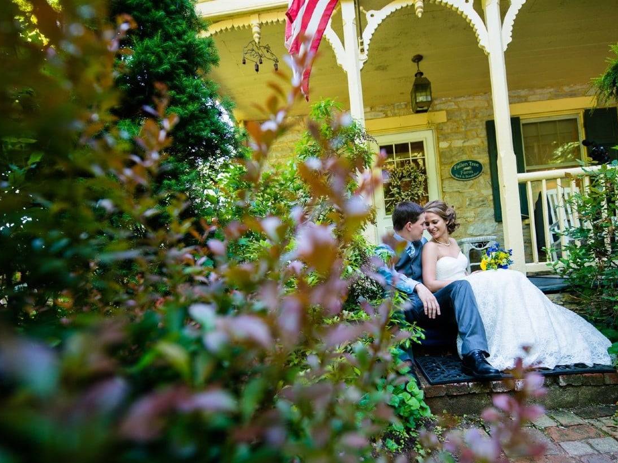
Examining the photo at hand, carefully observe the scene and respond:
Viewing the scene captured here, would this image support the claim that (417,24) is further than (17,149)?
Yes

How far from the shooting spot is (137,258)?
778mm

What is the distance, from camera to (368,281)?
7.61 ft

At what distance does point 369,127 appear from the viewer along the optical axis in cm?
625

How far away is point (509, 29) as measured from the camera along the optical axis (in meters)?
3.65

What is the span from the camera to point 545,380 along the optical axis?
223 cm

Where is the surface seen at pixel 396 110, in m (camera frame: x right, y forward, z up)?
(1.44, 6.23, 1.98)

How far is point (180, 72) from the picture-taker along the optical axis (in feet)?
8.94

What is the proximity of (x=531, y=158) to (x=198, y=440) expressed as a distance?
6862mm

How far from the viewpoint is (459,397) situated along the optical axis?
2.21m

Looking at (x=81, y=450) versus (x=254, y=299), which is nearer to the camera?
(x=81, y=450)

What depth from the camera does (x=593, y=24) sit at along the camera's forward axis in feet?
14.9

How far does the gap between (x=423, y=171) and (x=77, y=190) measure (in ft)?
19.5

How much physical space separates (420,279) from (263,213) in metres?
1.37

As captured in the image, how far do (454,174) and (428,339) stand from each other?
370cm

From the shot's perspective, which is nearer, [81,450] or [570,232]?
[81,450]

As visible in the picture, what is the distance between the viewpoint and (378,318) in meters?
0.72

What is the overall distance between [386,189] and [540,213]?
7.35 ft

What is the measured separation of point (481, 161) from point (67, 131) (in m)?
6.15

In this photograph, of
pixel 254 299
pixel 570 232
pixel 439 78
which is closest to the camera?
pixel 254 299

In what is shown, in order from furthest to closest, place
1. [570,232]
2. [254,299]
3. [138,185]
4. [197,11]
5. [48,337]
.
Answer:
[197,11], [570,232], [138,185], [254,299], [48,337]

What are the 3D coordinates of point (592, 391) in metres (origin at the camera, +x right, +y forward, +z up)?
(1.72, 2.20, -0.97)

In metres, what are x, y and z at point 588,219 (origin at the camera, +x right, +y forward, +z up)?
(2.16, 2.80, 0.09)
